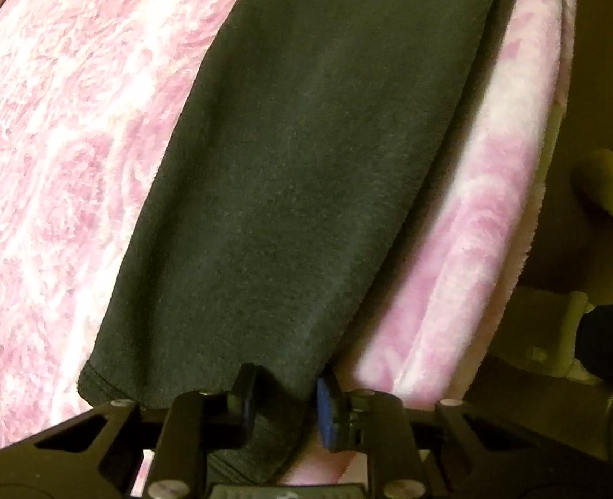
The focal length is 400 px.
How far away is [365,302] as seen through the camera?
0.155 m

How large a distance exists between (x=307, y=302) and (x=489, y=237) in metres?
0.078

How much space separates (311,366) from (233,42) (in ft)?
0.538

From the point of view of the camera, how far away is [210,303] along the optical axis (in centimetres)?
16.9

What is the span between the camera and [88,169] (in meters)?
0.277

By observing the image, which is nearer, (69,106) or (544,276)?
(69,106)

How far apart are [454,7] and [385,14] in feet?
0.114

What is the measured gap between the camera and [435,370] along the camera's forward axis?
146 mm

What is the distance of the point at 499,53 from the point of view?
16.6 cm

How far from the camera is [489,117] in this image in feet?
0.525

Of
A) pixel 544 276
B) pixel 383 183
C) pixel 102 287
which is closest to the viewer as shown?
pixel 383 183

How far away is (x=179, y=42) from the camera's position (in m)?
0.279

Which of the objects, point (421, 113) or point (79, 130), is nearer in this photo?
point (421, 113)

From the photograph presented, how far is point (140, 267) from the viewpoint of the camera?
0.598 feet

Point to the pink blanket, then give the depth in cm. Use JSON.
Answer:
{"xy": [42, 161], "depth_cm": 30.9}

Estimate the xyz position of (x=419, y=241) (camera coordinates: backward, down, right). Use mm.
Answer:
(-156, -3, 45)

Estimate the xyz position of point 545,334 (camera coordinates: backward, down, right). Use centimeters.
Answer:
(-55.3, 13.0, 38.9)

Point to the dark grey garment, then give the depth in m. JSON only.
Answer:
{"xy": [306, 161], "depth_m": 0.165}

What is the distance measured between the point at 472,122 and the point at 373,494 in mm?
159
